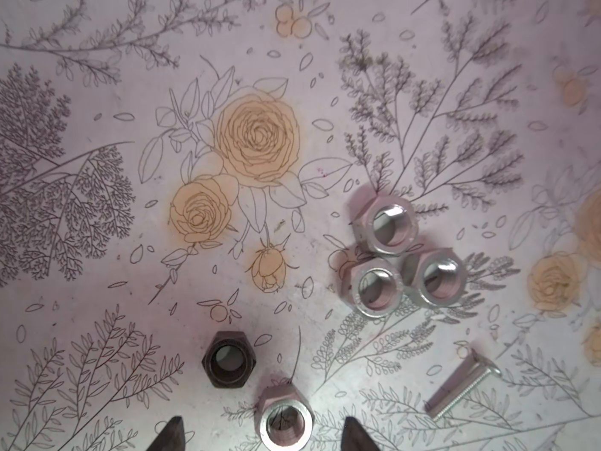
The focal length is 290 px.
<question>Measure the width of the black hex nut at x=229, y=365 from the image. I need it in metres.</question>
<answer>I'd put it at 0.021 m.</answer>
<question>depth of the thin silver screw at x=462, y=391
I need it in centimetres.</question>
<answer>It's about 13.1 cm away.</answer>
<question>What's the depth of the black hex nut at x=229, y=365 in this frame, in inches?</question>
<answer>4.9 in, roughly.</answer>
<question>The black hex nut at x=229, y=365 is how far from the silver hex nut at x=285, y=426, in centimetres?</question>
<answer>Best guess: 3.7 cm.</answer>
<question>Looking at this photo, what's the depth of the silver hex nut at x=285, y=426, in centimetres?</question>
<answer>Roughly 13.0 cm from the viewpoint.</answer>
